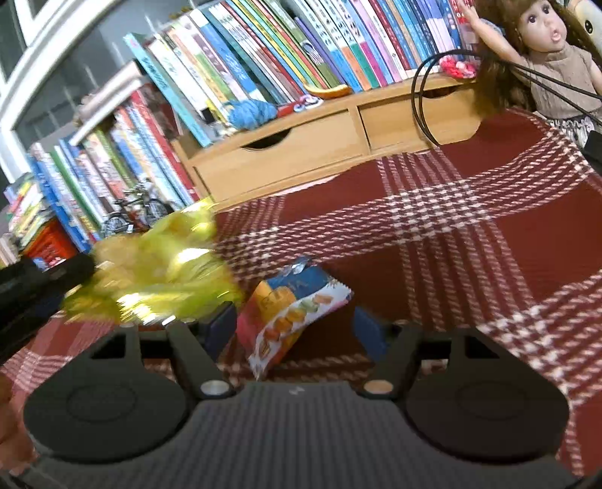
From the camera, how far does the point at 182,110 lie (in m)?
0.365

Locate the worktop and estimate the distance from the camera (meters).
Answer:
(489,233), 0.177 meters

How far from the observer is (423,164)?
10.89 inches

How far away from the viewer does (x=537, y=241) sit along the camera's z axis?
0.486ft

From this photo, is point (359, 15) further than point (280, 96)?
No

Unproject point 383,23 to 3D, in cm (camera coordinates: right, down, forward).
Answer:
(10.8, -27.8, 26.5)

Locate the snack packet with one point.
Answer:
[294, 308]

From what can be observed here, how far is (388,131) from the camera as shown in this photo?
0.333 m

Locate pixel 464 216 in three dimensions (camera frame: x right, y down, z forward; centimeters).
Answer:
(13.5, -2.0, 19.9)

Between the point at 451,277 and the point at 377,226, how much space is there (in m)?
0.084

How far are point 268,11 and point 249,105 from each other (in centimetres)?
14.9

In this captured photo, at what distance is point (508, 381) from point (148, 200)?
518 mm

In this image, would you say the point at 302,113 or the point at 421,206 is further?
the point at 302,113

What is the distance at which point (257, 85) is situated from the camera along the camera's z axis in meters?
0.364

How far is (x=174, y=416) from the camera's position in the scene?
44 mm

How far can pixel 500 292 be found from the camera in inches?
5.53

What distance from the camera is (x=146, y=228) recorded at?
450 mm

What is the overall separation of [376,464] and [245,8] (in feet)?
1.498

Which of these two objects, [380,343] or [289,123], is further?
[289,123]
